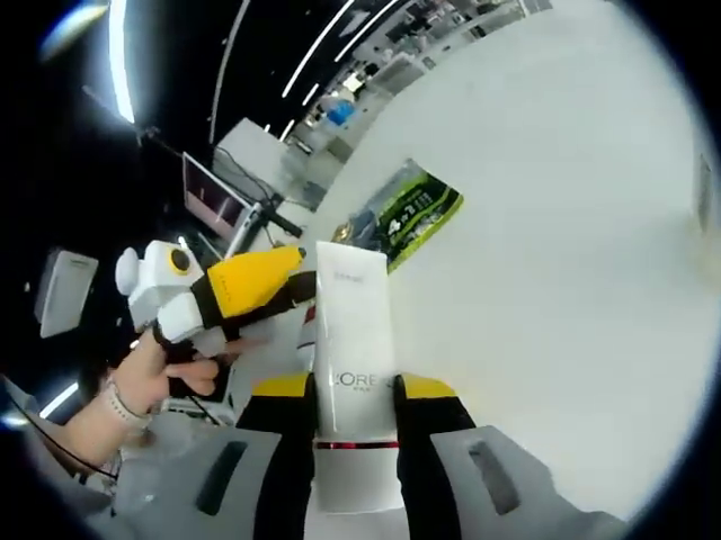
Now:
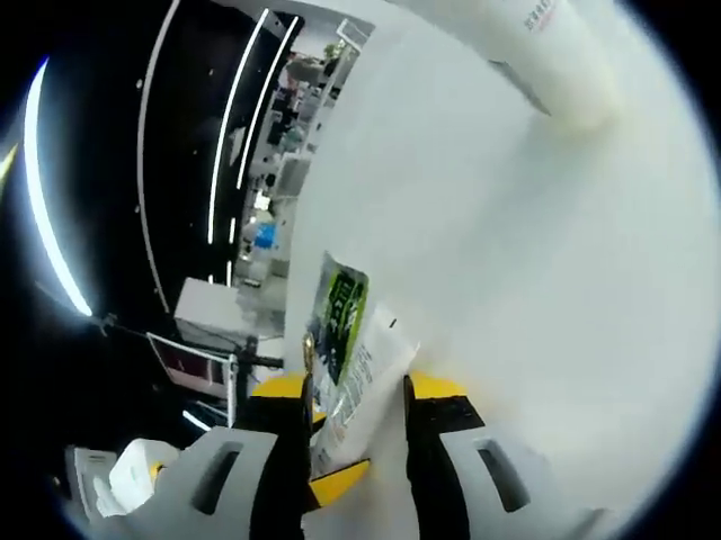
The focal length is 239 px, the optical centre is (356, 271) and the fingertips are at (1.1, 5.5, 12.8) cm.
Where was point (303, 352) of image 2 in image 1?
[334, 236]
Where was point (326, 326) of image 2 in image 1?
[380, 225]
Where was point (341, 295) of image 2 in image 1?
[417, 203]
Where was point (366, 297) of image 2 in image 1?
[451, 216]
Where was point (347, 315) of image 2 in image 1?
[417, 224]
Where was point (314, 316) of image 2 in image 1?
[366, 210]
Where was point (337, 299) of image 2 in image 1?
[409, 204]
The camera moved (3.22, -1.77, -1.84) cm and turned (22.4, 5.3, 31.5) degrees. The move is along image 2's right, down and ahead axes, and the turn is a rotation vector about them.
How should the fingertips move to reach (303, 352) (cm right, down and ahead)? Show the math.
Match in image 1: (334, 236)
Lens distortion: too large to triangulate
Depth ≈ 33.9 cm
Right of the camera ≈ -7.9 cm
Down from the camera ≈ 12.3 cm
From the fingertips = (right, down, depth) - fingertips = (-7.9, 12.3, 33.9) - (1.1, 5.5, 12.8) = (-9.0, 6.8, 21.1) cm
Between the fingers? no
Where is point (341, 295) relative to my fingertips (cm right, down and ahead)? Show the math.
Match in image 1: (417, 203)
Lens distortion: small
With the camera's turn undone = (417, 203) rotated by (-22.4, -5.3, -31.5) degrees = (375, 280)
Parallax in x = 375 - 341 = 34 px
Pixels from centre = 375 - 356 = 19 px
Depth = (focal length * move right - pixels from centre * move ahead) / parallax = (239 * 3.22 - 19 * (-1.84)) / 34 = (769.58 - (-34.96)) / 34 = 804.54 / 34 = 23.7 cm
Right of the camera = (x - centre x) * depth / focal length = (341 - 356) * 23.7 / 239 = -1.5 cm
Down from the camera = (y - centre y) * depth / focal length = (295 - 271) * 23.7 / 239 = 2.4 cm
From the fingertips = (right, down, depth) - fingertips = (-1.5, 2.4, 23.7) - (1.1, 5.5, 12.8) = (-2.6, -3.1, 10.9) cm
Between the fingers? no
